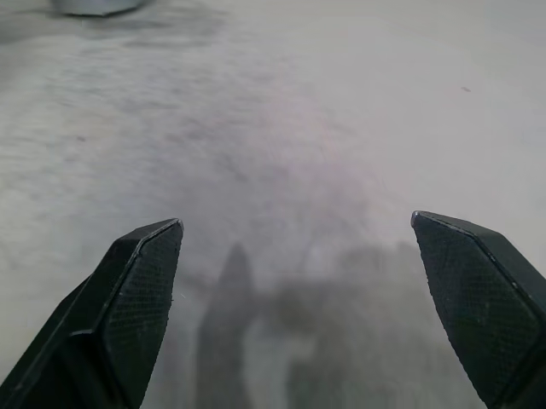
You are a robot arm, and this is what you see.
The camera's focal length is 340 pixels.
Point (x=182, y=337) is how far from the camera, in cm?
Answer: 12.0 cm.
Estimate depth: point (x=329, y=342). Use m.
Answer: 0.121 m.
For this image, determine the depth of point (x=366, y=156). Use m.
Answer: 0.199 m.
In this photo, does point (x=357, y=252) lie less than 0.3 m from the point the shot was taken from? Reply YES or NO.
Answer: YES.
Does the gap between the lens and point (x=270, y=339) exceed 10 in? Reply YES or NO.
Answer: NO.
